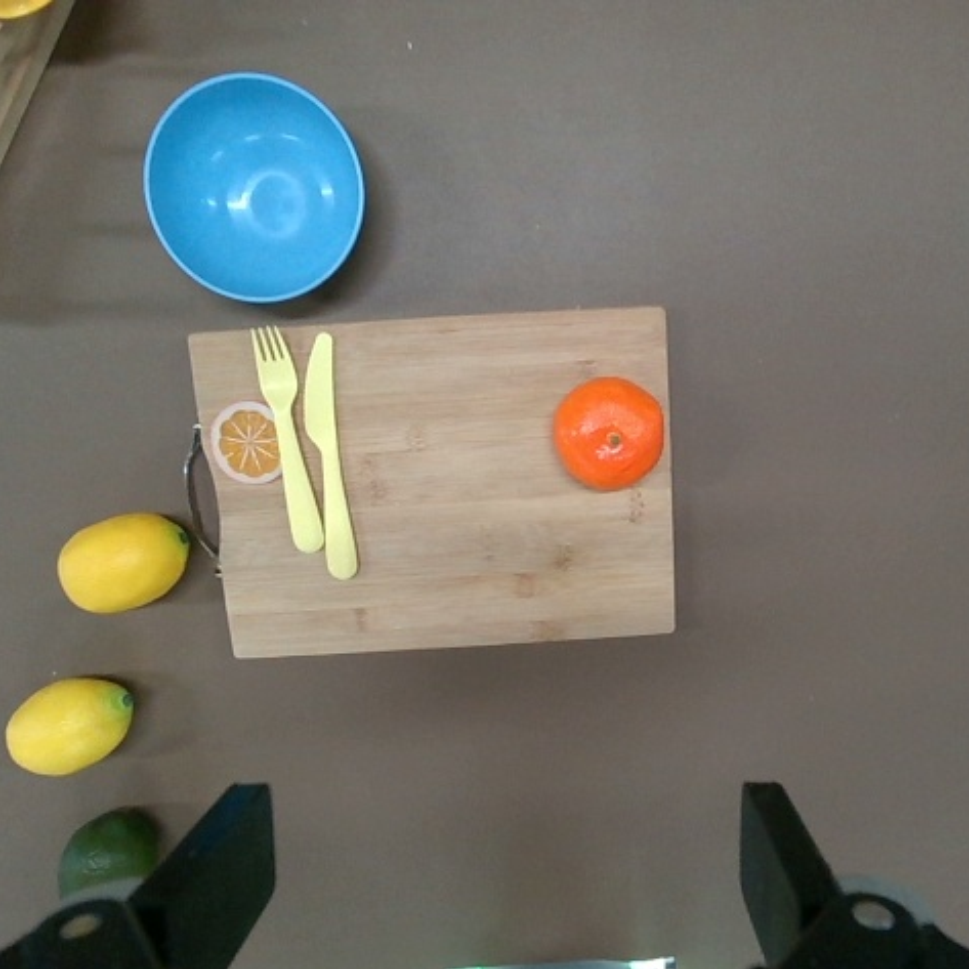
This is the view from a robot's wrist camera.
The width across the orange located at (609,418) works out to 2.7 in.
